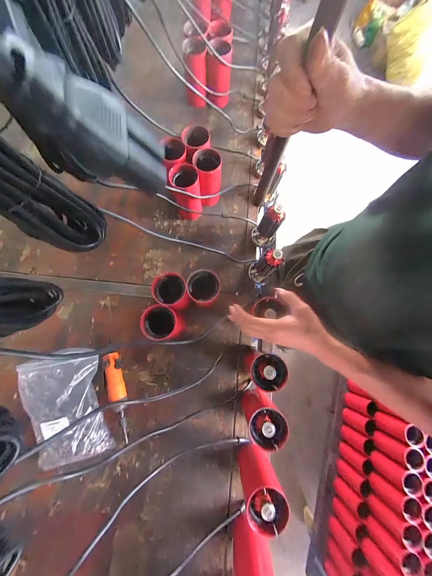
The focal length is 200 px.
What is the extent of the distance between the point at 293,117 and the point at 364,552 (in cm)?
145.2

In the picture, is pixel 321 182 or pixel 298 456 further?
pixel 298 456

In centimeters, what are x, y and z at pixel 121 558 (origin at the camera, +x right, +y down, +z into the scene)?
(-22.2, 63.7, 48.2)

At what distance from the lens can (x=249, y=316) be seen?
0.361 m

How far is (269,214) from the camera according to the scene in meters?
0.522

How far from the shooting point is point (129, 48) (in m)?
0.629

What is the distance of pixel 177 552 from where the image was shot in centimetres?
48.6

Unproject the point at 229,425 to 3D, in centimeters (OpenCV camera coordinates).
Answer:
(3.5, 36.8, 54.8)

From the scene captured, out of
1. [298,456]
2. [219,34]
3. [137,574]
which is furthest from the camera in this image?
[298,456]

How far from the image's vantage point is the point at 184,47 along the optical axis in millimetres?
669

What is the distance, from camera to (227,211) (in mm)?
687

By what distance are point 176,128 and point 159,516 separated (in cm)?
118.9

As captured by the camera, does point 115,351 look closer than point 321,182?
Yes

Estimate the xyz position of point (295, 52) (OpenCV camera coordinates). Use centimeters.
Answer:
(7.2, -21.3, 18.5)

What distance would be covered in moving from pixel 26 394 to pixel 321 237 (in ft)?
2.692

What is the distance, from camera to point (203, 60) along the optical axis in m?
0.690

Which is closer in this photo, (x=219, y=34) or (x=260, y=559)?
(x=260, y=559)

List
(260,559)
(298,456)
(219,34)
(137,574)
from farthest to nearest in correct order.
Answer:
(298,456) > (219,34) > (137,574) > (260,559)

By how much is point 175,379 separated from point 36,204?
497mm

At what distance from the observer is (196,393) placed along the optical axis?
547 millimetres

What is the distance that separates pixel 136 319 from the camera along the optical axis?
607 mm

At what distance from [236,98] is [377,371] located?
3.191ft

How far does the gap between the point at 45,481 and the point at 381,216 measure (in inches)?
25.01
